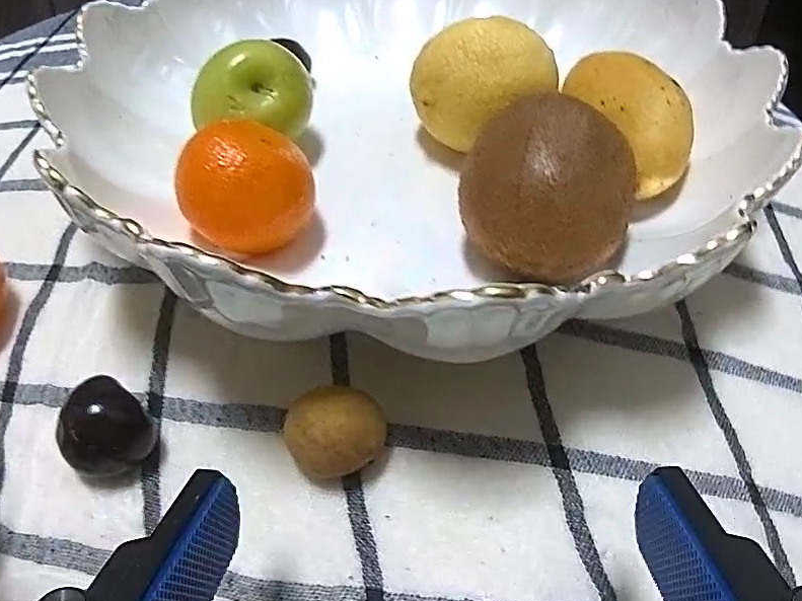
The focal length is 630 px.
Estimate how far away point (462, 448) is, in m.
0.177
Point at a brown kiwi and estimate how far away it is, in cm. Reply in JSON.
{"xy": [548, 174], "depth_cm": 17.8}
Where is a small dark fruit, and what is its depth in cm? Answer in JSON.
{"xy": [102, 431], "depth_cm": 15.0}
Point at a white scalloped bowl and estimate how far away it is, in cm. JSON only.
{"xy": [384, 261], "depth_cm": 21.4}
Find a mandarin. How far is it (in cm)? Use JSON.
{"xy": [243, 183], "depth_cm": 18.5}
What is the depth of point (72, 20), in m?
0.370
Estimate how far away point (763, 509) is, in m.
0.163
